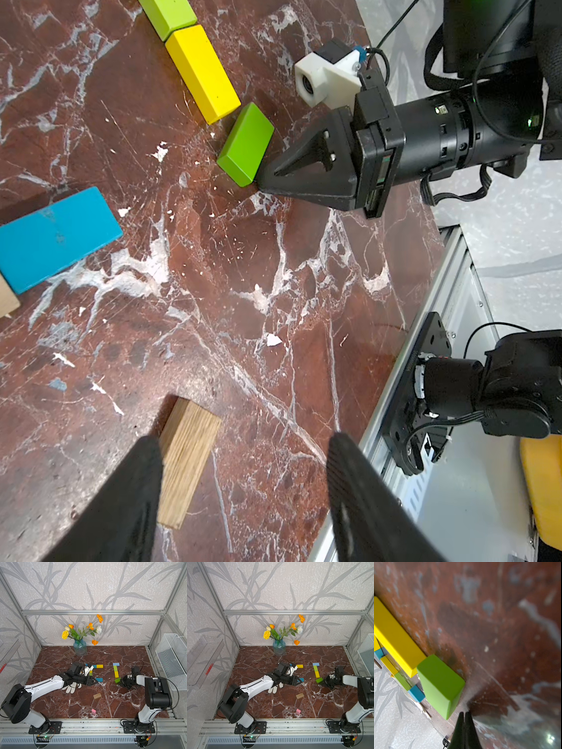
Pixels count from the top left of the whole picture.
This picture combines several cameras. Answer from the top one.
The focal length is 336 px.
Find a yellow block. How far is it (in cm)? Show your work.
Position in the image: (202, 72)
Endpoints: (184, 82), (221, 63)
Size in pixels = sqrt((221 - 184)^2 + (82 - 63)^2) = 42 px
True size: about 3.3 cm
Depth = focal length * true size / size in pixels = 336 * 3.3 / 42 = 26.4 cm
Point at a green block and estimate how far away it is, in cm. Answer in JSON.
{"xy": [244, 144], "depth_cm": 26.6}
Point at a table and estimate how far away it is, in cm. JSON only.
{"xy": [285, 284], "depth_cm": 29.7}
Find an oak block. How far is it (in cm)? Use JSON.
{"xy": [187, 461], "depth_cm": 20.0}
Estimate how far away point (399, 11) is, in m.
0.512
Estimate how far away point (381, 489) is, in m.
0.072
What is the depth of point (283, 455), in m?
0.268
